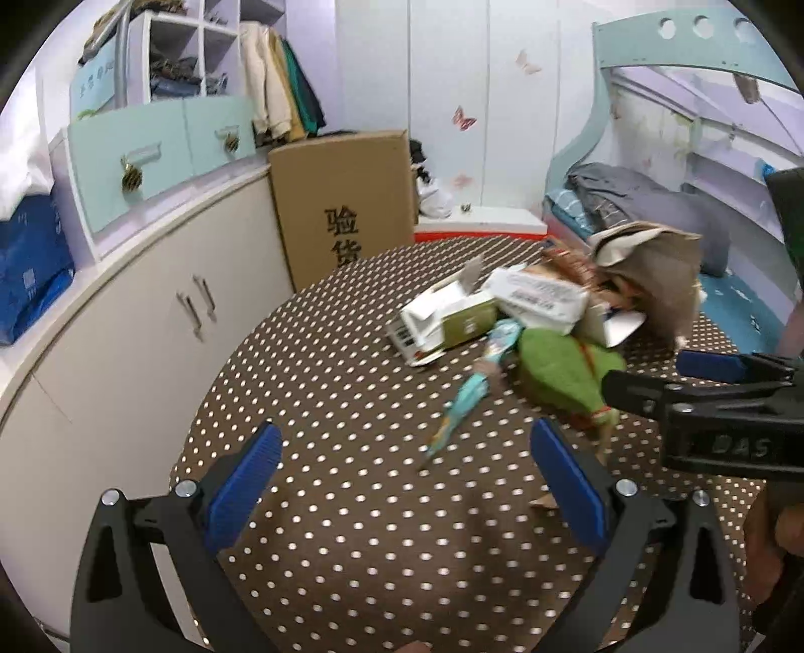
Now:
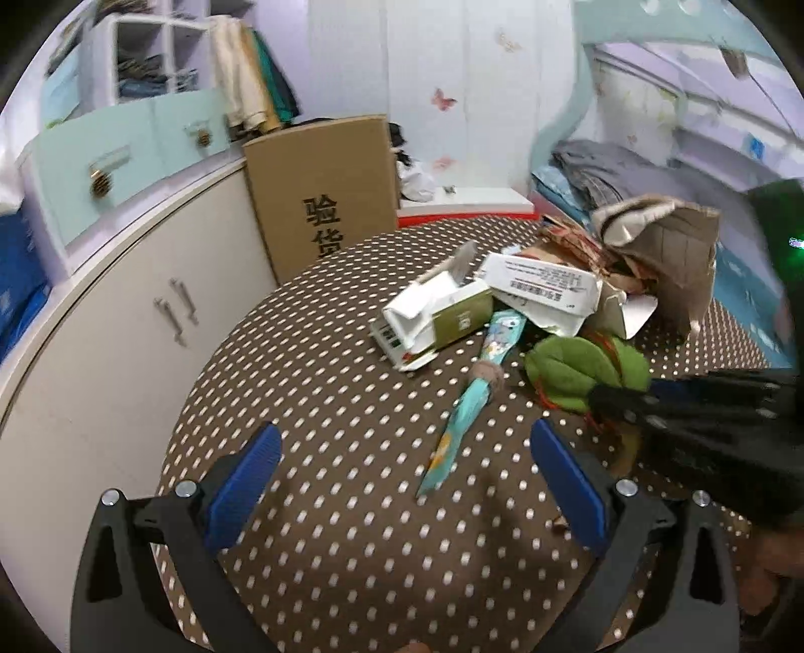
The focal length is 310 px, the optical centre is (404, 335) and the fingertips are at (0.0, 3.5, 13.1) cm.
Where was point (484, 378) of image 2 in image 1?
[482, 374]
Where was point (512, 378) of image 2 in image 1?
[508, 377]
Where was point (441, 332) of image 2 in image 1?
[449, 334]
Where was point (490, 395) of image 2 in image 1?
[487, 389]
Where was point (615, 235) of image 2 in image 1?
[606, 256]
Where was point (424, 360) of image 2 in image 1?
[433, 357]
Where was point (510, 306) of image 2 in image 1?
[510, 315]
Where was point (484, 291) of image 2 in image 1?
[488, 301]
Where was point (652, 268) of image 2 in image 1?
[640, 287]
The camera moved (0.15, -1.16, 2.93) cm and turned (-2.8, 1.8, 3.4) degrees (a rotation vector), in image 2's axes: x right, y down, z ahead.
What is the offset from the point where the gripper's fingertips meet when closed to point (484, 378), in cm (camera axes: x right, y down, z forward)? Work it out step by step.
In image 1: (482, 374)
Lens distortion: small
Corrected for the turn = (482, 374) rotated by (2.8, -1.8, -3.4) degrees = (473, 354)
Parallax in y = 354 - 378 = -24 px
Pixels from centre = 354 - 335 = 19 px
Depth = (focal length * move down - pixels from centre * move ahead) / parallax = (310 * (-1.16) - 19 * 2.93) / (-24) = (-359.6 - 55.67) / (-24) = -415.27 / (-24) = 17.3 cm
Right of the camera ~ 4.6 cm
Down from the camera ~ 2.5 cm
From the fingertips = (right, down, depth) - fingertips = (4.6, 2.5, 17.3) - (0.0, 3.5, 13.1) = (4.6, -1.0, 4.2) cm
If I closed now, would that point be between the fingertips? no
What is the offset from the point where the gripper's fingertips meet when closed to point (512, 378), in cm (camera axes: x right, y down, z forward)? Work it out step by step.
In image 1: (508, 377)
Lens distortion: small
Corrected for the turn = (508, 377) rotated by (2.8, -1.8, -3.4) degrees = (499, 355)
Parallax in y = 355 - 378 = -23 px
Pixels from centre = 355 - 335 = 20 px
Depth = (focal length * move down - pixels from centre * move ahead) / parallax = (310 * (-1.16) - 20 * 2.93) / (-23) = (-359.6 - 58.6) / (-23) = -418.2 / (-23) = 18.2 cm
Right of the camera ~ 6.7 cm
Down from the camera ~ 2.7 cm
From the fingertips = (right, down, depth) - fingertips = (6.7, 2.7, 18.2) - (0.0, 3.5, 13.1) = (6.7, -0.8, 5.1) cm
If I closed now, would that point be between the fingertips? no
